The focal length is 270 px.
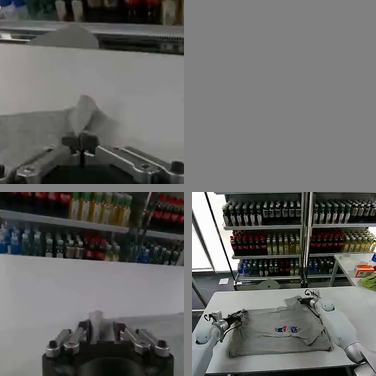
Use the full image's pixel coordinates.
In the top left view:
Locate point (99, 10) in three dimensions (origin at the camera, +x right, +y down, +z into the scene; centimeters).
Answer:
(2.8, -33.0, 110.3)

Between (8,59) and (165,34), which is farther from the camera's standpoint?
(165,34)

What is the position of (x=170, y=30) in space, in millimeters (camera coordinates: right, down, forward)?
(290, -231, 1034)

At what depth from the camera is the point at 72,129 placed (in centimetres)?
23.3

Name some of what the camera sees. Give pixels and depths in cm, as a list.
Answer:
- sleeve (11,141): 22.9 cm

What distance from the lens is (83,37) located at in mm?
975

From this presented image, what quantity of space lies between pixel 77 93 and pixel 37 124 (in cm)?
5.0

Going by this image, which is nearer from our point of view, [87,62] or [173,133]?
[173,133]

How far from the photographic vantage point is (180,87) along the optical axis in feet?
0.831

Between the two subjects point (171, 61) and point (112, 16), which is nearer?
point (171, 61)

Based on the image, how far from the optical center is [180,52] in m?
1.065

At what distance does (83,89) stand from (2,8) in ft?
3.660

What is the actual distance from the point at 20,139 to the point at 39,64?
0.344 feet

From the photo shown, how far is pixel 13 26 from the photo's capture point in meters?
1.218

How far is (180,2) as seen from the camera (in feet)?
3.280

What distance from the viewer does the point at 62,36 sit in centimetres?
99.8

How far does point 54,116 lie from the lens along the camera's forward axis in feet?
0.799

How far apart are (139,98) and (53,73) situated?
97mm
